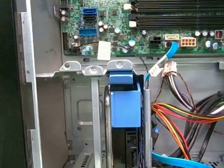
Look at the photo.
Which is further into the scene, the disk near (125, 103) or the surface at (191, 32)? the surface at (191, 32)
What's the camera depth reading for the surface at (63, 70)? 161 mm.
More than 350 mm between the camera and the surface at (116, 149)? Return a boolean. False
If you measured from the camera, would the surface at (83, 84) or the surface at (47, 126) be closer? The nearer one is the surface at (47, 126).
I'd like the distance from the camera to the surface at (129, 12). It's about 295 mm away.
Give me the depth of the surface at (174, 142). Close to 315 mm.
